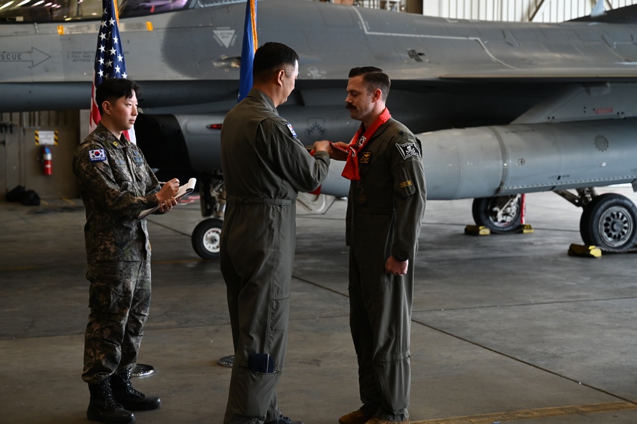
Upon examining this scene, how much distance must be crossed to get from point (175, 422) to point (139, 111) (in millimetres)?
5214

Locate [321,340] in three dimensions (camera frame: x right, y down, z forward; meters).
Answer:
(0.02, 0.91, 5.11)

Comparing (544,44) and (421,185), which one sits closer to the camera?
(421,185)

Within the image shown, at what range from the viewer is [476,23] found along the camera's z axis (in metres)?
9.77

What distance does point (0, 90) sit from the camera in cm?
710

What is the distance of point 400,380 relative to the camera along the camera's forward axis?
3395 millimetres

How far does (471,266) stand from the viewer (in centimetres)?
823

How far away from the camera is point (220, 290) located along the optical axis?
22.5 feet

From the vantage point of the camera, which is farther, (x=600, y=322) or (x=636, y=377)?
(x=600, y=322)

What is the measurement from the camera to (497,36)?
9.62m

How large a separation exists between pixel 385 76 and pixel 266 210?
96 cm

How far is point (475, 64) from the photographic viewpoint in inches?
357

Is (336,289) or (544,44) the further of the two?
(544,44)

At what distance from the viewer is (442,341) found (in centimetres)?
507

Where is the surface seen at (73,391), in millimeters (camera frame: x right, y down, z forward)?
(-1372, 1005, 4020)

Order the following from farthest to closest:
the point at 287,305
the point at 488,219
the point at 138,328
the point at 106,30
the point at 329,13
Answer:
the point at 488,219 > the point at 329,13 > the point at 106,30 > the point at 138,328 > the point at 287,305

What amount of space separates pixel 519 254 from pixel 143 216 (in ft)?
21.4

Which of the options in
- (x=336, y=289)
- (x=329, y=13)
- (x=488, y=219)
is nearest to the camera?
(x=336, y=289)

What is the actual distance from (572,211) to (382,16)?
7.17 meters

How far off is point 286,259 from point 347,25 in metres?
6.08

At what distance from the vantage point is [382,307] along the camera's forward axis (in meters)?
3.40

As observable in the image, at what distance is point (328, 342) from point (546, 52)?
627 centimetres

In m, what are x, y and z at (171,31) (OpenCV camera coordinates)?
(-1.59, -1.96, 7.82)
